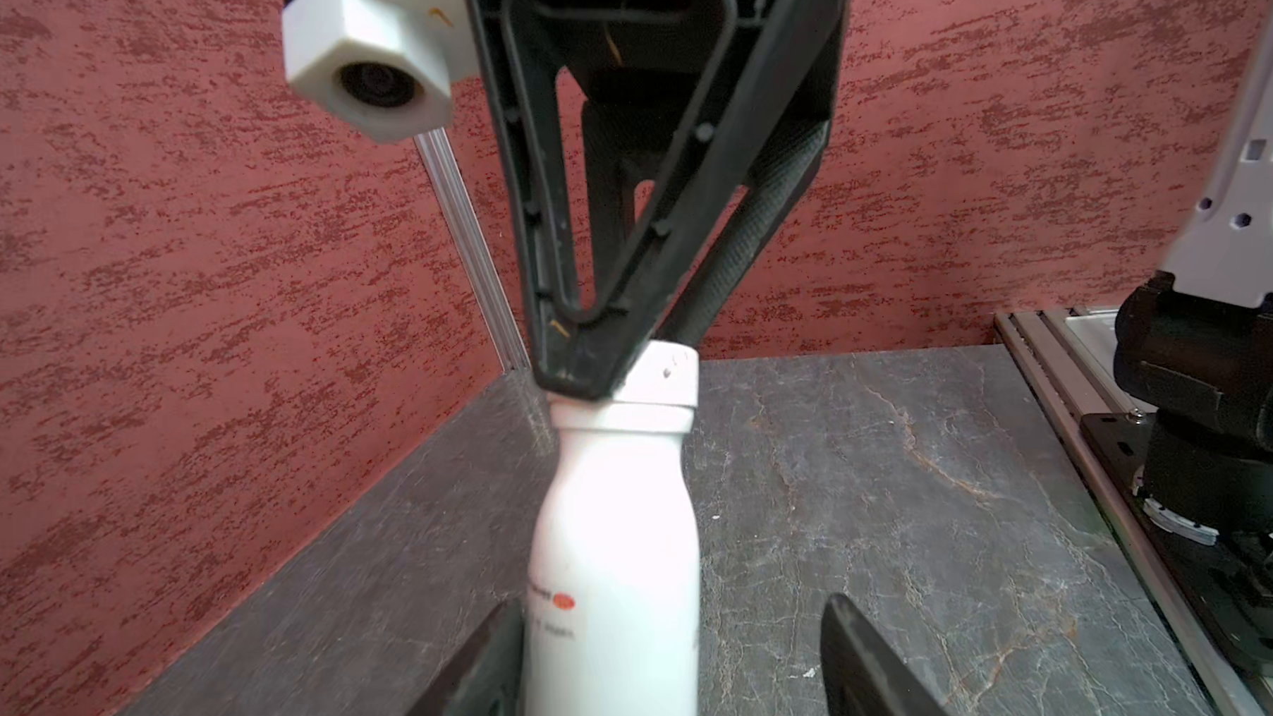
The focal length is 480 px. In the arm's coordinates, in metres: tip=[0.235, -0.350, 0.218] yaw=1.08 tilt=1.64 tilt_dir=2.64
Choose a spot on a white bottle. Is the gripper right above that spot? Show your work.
White bottle: at (613, 573)
Spot straight below the gripper: (667, 627)
Error right in the picture ≈ -0.004 m
Error up in the picture ≈ -0.005 m (as if seen from straight overhead; perspective puts the point's pixel above the landing spot)
Picture right, in the arm's axes = (cos(yaw), sin(yaw)) = (cos(1.08), sin(1.08)) = (0.471, 0.882)
Picture up, in the arm's axes = (-sin(yaw), cos(yaw)) = (-0.882, 0.471)
Move = error right * picture right + error up * picture up = -0.004 * (0.471, 0.882) + (-0.005) * (-0.882, 0.471) = (0.003, -0.006) m
Goal = tip + move = (0.235, -0.350) + (0.003, -0.006) = (0.238, -0.356) m
Length of the move = sqrt(0.003^2 + (-0.006)^2) = 0.007 m
Lined up (within 0.02 m)? 0.007 < 0.02, so yes
